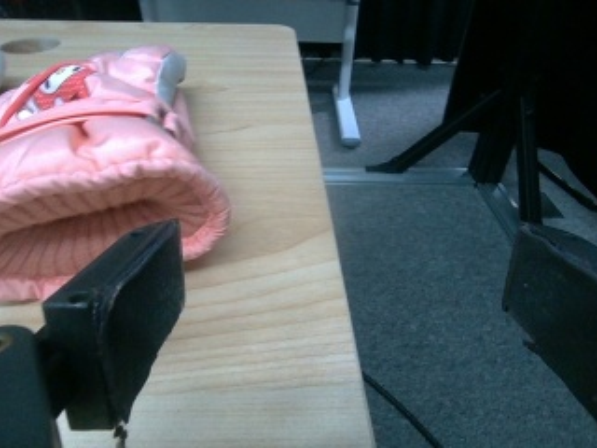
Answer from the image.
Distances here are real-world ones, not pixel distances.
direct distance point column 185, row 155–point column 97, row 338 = 8.5 cm
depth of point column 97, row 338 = 6.2 cm
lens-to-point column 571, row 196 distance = 112.1 cm
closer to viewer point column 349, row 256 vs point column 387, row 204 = point column 349, row 256
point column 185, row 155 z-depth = 13.7 cm
